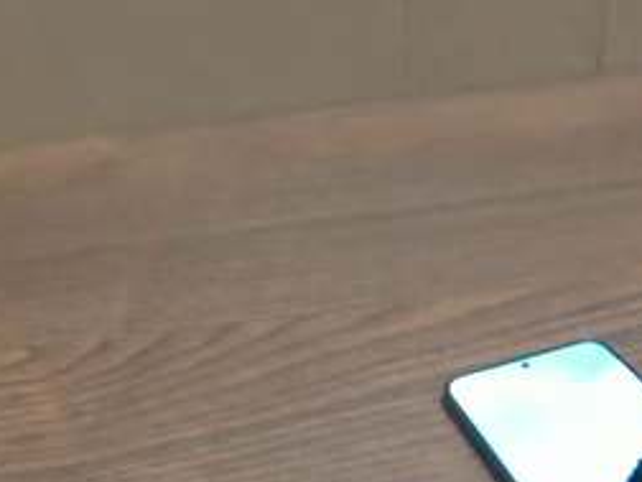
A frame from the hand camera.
In camera coordinates, the spot at (429, 343) has a depth of 38 cm.
In camera coordinates, the spot at (592, 439) has a depth of 31 cm.
In camera coordinates, the spot at (398, 85) has a depth of 59 cm.
In camera coordinates, the spot at (217, 388) has a depth of 36 cm.
In camera coordinates, the spot at (199, 93) has a depth of 56 cm.
In camera coordinates, the spot at (207, 388) has a depth of 36 cm.
